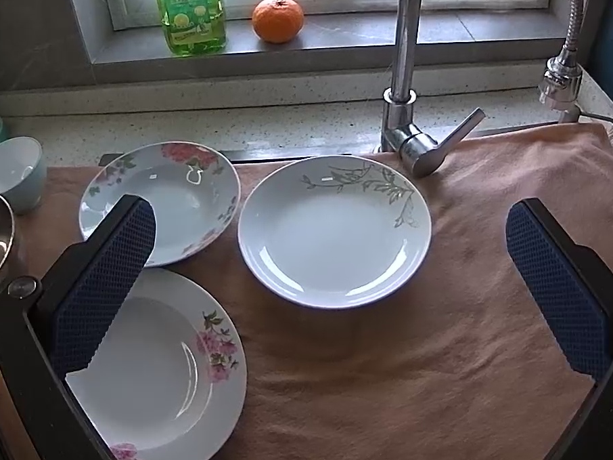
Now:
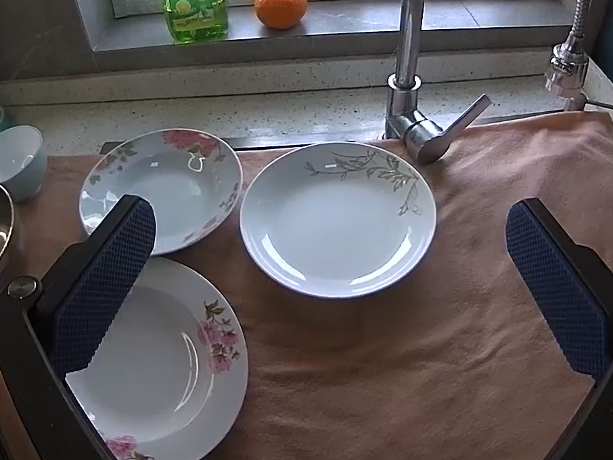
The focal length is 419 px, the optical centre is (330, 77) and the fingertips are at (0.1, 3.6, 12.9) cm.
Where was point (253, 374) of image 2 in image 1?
[251, 383]
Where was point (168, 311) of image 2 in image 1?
[167, 321]
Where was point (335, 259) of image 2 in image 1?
[332, 270]
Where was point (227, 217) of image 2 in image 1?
[225, 229]
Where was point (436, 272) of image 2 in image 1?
[430, 283]
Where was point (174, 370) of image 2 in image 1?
[173, 379]
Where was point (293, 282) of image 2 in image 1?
[291, 293]
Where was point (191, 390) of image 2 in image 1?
[191, 399]
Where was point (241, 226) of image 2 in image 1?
[239, 238]
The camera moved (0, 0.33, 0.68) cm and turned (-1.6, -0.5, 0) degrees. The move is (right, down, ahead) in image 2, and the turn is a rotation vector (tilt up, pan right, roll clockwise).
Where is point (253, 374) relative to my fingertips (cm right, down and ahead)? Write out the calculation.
Same point in image 1: (251, 383)
Lens distortion: too large to triangulate
Depth: about 26.0 cm
Right of the camera: about -6.0 cm
Down from the camera: about 22.9 cm
From the fingertips = (right, down, depth) - fingertips = (-6.0, 22.9, 26.0) - (0.1, 3.6, 12.9) = (-6.1, 19.3, 13.1) cm
Between the fingers? no
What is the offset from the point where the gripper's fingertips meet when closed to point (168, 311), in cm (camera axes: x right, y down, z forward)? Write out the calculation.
Same point in image 1: (167, 321)
Lens distortion: too large to triangulate
Depth: about 29.0 cm
Right of the camera: about -13.5 cm
Down from the camera: about 19.5 cm
From the fingertips = (right, down, depth) - fingertips = (-13.5, 19.5, 29.0) - (0.1, 3.6, 12.9) = (-13.6, 15.9, 16.1) cm
Between the fingers? no
